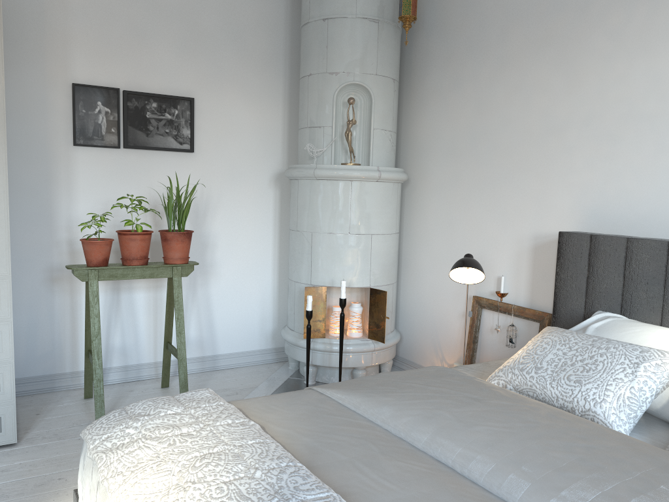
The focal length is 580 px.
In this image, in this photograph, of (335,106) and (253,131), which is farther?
(253,131)

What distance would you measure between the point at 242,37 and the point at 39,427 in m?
2.54

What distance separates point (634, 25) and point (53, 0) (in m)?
2.91

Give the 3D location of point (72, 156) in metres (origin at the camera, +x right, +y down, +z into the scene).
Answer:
(-1.48, -0.59, 3.28)

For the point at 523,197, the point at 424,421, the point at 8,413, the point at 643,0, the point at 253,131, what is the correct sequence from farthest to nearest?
the point at 253,131 → the point at 523,197 → the point at 8,413 → the point at 643,0 → the point at 424,421

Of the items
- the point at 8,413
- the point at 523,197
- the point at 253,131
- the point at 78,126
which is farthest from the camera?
the point at 253,131

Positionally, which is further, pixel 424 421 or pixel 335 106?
pixel 335 106

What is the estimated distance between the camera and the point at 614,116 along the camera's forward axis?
2.55 m

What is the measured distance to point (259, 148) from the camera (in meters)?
3.84

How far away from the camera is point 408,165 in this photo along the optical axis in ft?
12.5

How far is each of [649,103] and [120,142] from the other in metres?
2.75

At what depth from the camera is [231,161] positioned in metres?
3.75

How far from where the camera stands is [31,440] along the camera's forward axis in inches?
106

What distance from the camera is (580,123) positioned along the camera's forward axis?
2698 millimetres

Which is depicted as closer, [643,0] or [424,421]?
[424,421]

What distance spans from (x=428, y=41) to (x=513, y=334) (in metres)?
1.87

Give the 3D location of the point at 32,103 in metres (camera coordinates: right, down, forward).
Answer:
(-1.64, -0.86, 3.15)

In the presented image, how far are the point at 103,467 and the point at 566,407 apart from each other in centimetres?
131

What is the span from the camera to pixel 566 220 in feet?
9.12

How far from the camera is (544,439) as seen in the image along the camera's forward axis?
4.57ft

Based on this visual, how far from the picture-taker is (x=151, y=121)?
345 centimetres

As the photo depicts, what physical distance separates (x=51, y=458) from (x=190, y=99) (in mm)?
2140

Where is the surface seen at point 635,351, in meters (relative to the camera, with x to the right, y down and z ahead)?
(0.92, 0.27, 1.77)
